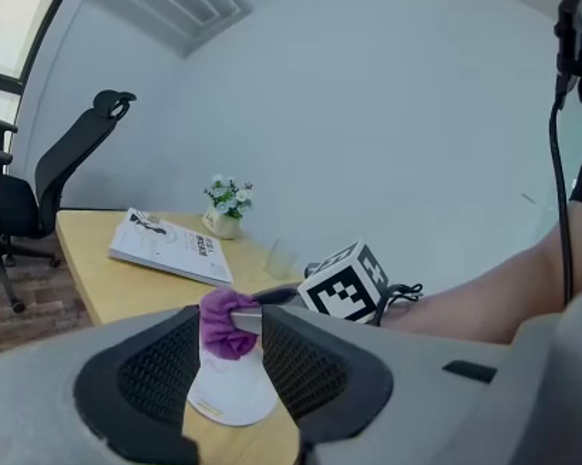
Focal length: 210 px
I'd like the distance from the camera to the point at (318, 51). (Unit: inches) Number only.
38.7

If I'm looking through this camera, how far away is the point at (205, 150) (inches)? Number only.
50.4

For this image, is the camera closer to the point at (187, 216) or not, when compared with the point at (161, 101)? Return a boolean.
True

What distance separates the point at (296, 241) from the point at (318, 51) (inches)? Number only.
41.5

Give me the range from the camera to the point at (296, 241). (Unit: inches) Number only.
44.0

